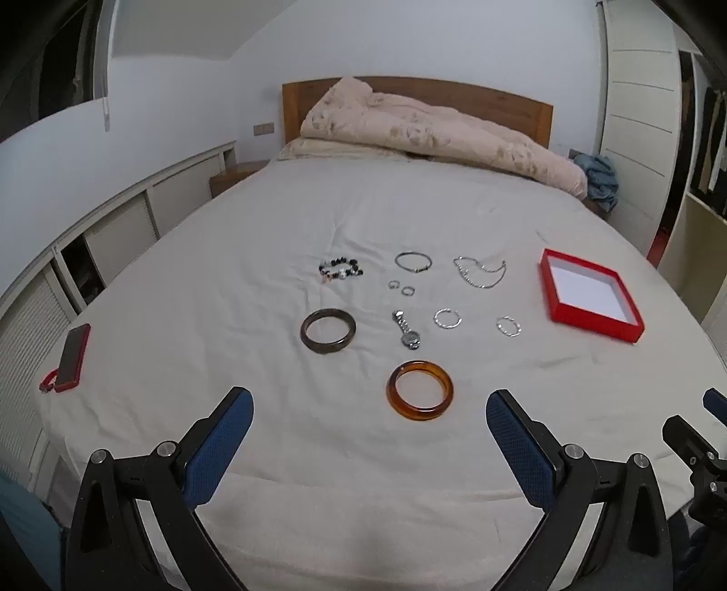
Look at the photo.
Of the point at [332, 491] and the point at [230, 348], which sits deeper in the scene?
The point at [230, 348].

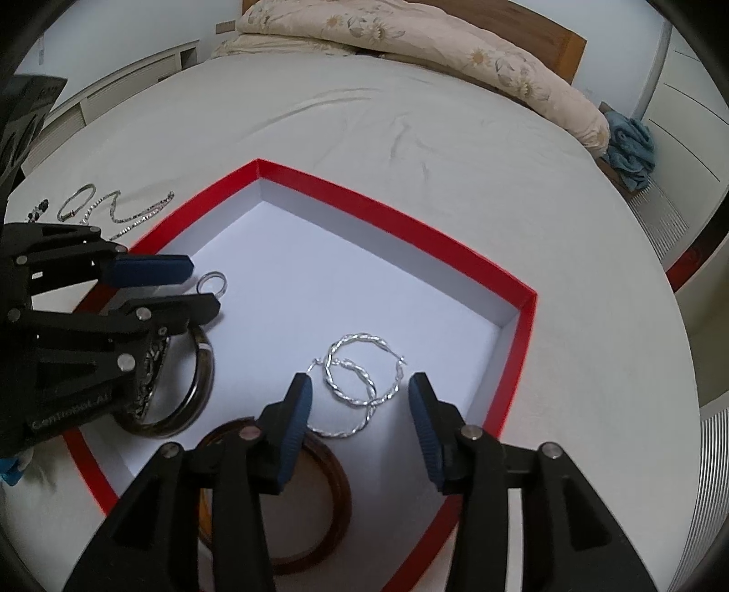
Of the point at [428, 72] and the point at [158, 308], which sits deeper in the scene?
The point at [428, 72].

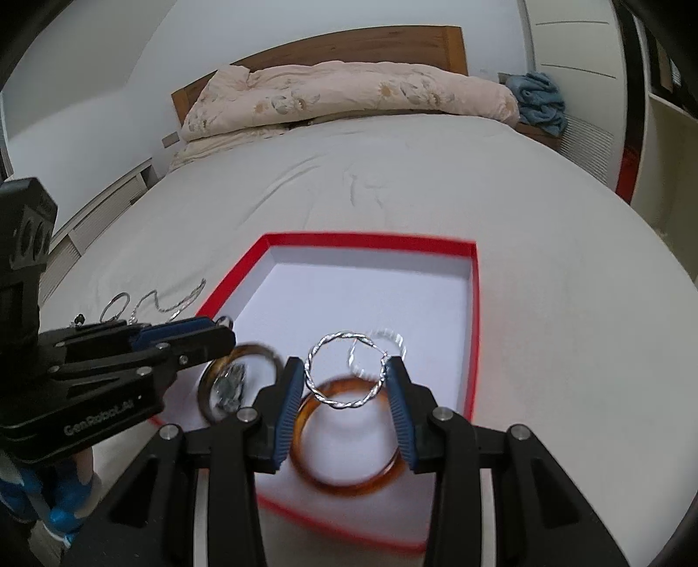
Of the point at [196, 340] and the point at [523, 278], which sits deeper in the scene?
The point at [523, 278].

